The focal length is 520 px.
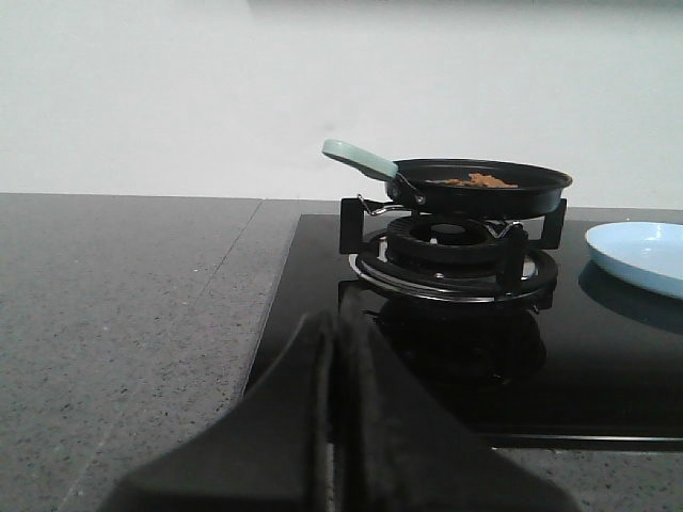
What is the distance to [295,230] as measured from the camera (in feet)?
1.963

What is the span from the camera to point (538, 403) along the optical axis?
282 millimetres

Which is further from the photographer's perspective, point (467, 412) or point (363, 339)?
point (467, 412)

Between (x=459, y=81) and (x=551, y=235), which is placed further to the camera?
(x=459, y=81)

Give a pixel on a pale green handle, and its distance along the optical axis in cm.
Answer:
(361, 158), 37.7 cm

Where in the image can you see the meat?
(481, 181)

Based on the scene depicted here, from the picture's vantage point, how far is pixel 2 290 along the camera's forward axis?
426 mm

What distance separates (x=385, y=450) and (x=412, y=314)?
1.056 ft

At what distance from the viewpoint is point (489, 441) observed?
25.5 centimetres

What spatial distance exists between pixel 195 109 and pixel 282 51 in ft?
0.462

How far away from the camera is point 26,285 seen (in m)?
0.436

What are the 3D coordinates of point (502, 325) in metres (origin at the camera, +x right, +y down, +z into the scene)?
(0.112, 0.066, 0.369)

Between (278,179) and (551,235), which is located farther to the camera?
(278,179)

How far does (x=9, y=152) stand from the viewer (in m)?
0.730

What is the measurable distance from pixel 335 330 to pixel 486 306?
11.82 inches

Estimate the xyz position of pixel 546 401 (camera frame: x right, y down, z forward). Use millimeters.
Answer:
(110, 91, 284)

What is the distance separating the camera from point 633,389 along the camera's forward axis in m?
0.295

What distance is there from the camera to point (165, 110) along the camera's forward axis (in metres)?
0.712

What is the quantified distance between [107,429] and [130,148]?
543 millimetres
